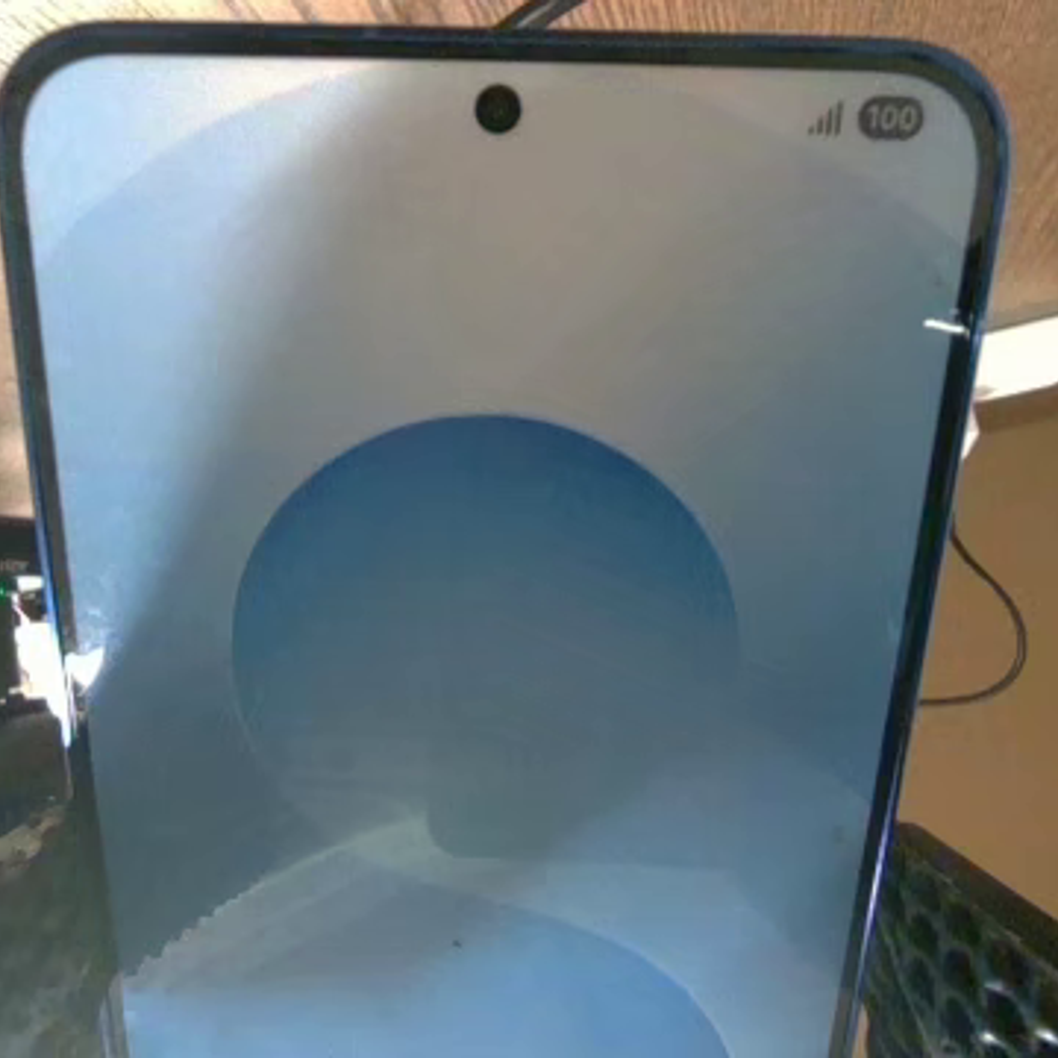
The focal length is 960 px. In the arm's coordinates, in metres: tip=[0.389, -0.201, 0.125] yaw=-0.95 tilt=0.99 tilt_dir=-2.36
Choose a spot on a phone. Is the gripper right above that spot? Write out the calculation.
Phone: pixel (495, 307)
Going straight down, the gripper lands at: (492, 868)
Gap right in the image: about 0.011 m
Gap up in the image: about 0.029 m
Image right, in the arm's axes = (cos(yaw), sin(yaw)) = (cos(-0.95), sin(-0.95)) = (0.582, -0.813)
Image up, in the arm's axes = (-sin(yaw), cos(yaw)) = (0.813, 0.582)
Move = gap right * image right + gap up * image up = 0.011 * (0.582, -0.813) + 0.029 * (0.813, 0.582) = (0.030, 0.008) m
New position = tip + move = (0.389, -0.201) + (0.030, 0.008) = (0.419, -0.193) m
Distance to move = sqrt(0.030^2 + 0.008^2) = 0.031 m
Lined up (within 0.02 m)? 0.031 >= 0.02, so no
